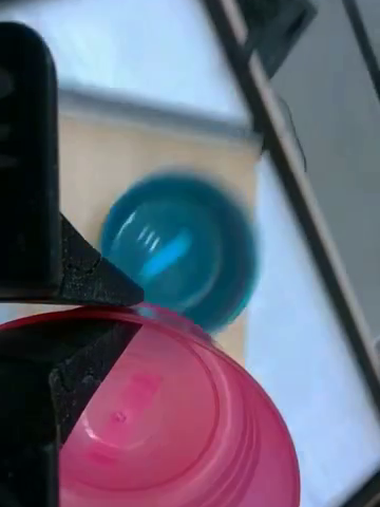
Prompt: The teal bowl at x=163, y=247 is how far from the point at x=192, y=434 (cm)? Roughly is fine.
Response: 16 centimetres

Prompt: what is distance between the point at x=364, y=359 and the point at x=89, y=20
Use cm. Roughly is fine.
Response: 63 centimetres

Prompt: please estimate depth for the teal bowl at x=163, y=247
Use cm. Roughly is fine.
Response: 28 centimetres

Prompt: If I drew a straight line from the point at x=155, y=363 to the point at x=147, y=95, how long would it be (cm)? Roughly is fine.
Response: 39 centimetres

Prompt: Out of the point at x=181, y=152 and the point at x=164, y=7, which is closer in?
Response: The point at x=181, y=152

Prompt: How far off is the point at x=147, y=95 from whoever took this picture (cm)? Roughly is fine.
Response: 44 centimetres

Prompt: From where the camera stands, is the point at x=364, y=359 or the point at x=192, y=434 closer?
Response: The point at x=192, y=434

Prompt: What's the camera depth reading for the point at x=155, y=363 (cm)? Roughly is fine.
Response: 14 centimetres

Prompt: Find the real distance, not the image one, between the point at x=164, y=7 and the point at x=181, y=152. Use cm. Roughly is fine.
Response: 27 centimetres

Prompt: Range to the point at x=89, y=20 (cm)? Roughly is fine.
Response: 41 centimetres

